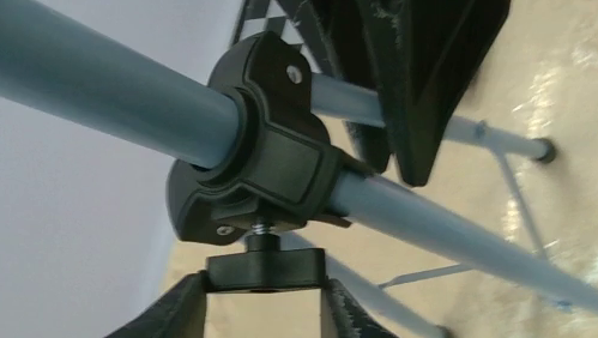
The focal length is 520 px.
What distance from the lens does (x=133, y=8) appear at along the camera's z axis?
0.602 m

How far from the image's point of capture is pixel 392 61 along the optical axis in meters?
0.177

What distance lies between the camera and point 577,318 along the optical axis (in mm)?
350

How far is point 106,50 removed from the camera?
0.097 m

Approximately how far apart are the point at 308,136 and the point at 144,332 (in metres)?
0.056

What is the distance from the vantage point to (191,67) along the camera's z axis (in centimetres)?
66.9

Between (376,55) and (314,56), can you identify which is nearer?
(376,55)

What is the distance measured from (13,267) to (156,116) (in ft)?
1.732

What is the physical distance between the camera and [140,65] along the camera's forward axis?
10.3 cm

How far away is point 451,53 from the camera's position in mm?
194

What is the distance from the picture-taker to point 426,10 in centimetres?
17.9

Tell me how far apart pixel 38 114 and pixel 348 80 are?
0.454 meters

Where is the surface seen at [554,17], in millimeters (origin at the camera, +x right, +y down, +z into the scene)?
(205, -121, 421)

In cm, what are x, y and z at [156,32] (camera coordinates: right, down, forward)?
(-17.2, -16.3, 62.8)

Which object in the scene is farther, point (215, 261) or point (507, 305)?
point (507, 305)

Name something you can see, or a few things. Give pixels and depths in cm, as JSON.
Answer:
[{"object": "grey pole", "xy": [74, 77], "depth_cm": 9.2}]

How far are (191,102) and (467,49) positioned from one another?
0.126 meters

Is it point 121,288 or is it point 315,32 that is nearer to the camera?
point 315,32
